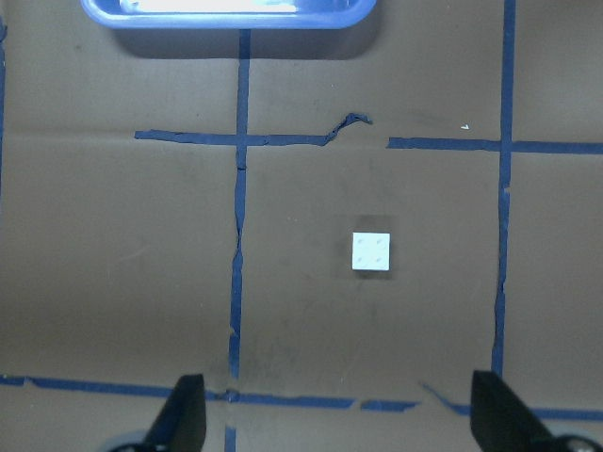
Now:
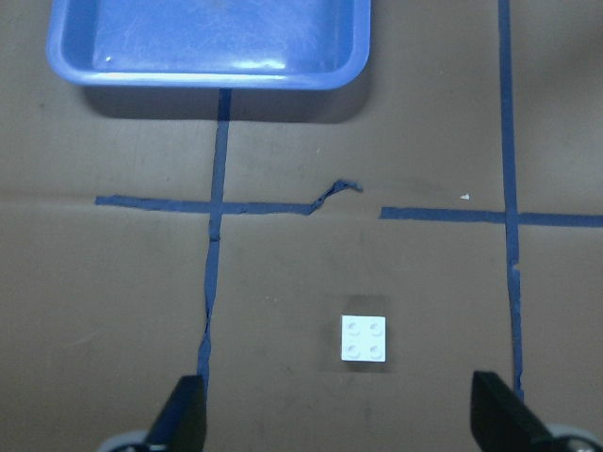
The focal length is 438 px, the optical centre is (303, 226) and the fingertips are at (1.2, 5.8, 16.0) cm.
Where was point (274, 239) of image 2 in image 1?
[294, 167]
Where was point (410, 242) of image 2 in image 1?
[413, 169]
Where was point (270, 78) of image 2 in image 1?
[286, 18]
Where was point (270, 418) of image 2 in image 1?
[294, 316]
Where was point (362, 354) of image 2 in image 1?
[369, 264]
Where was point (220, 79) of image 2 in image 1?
[240, 20]
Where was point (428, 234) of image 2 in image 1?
[430, 161]
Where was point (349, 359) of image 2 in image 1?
[358, 268]
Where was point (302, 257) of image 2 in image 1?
[319, 183]
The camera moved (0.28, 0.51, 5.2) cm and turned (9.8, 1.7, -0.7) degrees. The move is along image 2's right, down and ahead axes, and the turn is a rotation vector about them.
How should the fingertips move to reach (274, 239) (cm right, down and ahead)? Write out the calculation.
Same point in image 1: (294, 167)
Lens distortion: small
With the camera's turn undone = (294, 167) rotated by (-9.8, -1.7, 0.7) degrees = (281, 242)
Shift in x = 281 - 274 = 7 px, too small to triangulate
Depth ≈ 35.3 cm
Right of the camera = (x - centre x) × depth / focal length = (274 - 303) × 35.3 / 438 = -2.3 cm
Down from the camera = (y - centre y) × depth / focal length = (239 - 226) × 35.3 / 438 = 1.0 cm
From the fingertips = (right, down, depth) - fingertips = (-2.3, 1.0, 35.3) - (1.2, 5.8, 16.0) = (-3.5, -4.8, 19.3) cm
Between the fingers? no
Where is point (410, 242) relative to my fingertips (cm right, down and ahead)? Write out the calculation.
Same point in image 1: (413, 169)
Lens distortion: small
With the camera's turn undone = (413, 169) rotated by (-9.8, -1.7, 0.7) degrees = (399, 246)
Shift in x = 399 - 410 = -11 px
Pixels from centre = 399 - 303 = 96 px
Depth = (focal length × move right - pixels from centre × move ahead) / shift = (438 × 0.28 - 96 × 5.2) / (-11) = (122.64 - 499.2) / (-11) = -376.56 / (-11) = 34.2 cm
Right of the camera = (x - centre x) × depth / focal length = (410 - 303) × 34.2 / 438 = 8.4 cm
Down from the camera = (y - centre y) × depth / focal length = (242 - 226) × 34.2 / 438 = 1.2 cm
From the fingertips = (right, down, depth) - fingertips = (8.4, 1.2, 34.2) - (1.2, 5.8, 16.0) = (7.2, -4.6, 18.2) cm
Between the fingers? no
